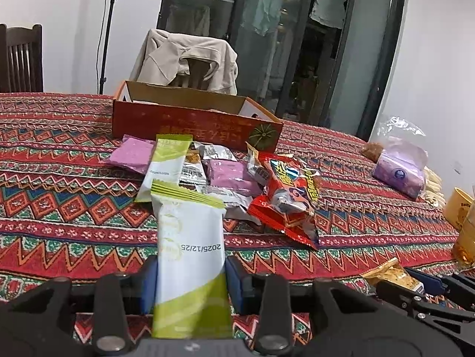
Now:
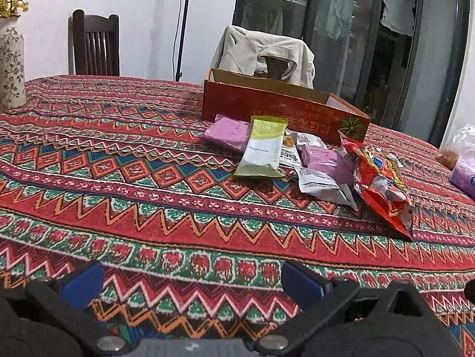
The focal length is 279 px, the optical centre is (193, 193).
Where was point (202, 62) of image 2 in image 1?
[127, 66]
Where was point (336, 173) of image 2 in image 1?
[241, 187]
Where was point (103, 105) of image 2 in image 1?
[19, 129]
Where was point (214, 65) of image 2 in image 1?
[136, 68]
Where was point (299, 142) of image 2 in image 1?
[206, 155]
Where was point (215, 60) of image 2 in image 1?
[137, 63]
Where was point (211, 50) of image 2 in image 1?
[135, 51]
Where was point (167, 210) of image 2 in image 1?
[70, 245]
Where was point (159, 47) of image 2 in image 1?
[84, 52]
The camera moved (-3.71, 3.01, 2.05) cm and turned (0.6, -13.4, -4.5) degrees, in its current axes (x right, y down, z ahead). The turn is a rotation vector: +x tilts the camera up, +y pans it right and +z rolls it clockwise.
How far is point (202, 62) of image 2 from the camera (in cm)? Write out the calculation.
Same point in image 1: (127, 66)
Lens distortion: too large to triangulate
Depth ≈ 185.5 cm
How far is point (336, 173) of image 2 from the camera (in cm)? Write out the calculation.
Same point in image 1: (241, 187)
Lens distortion: too large to triangulate
Depth ≈ 34.1 cm
